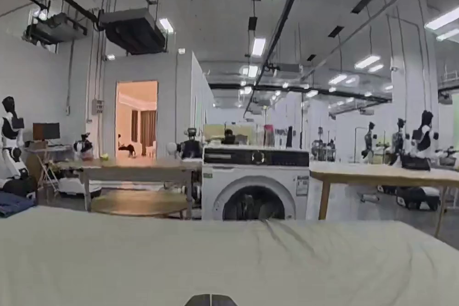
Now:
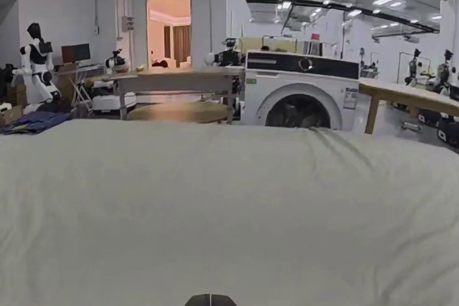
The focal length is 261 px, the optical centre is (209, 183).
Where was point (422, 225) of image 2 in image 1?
out of view
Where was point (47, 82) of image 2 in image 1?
[16, 158]
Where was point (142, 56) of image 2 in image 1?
[109, 139]
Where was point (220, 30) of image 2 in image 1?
[184, 116]
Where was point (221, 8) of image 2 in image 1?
[186, 95]
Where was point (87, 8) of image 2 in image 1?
[61, 87]
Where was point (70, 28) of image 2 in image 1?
[43, 105]
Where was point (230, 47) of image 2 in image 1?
[192, 136]
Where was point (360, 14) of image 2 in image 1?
[316, 94]
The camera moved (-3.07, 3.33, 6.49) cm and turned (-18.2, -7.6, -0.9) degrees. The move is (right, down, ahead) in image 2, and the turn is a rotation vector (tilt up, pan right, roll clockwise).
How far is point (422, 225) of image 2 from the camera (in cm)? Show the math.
Match in image 1: out of view, so can't triangulate
Depth ≈ 36.0 cm
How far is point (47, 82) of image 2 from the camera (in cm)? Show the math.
Match in image 1: (16, 158)
Lens distortion: too large to triangulate
Depth ≈ 310.5 cm
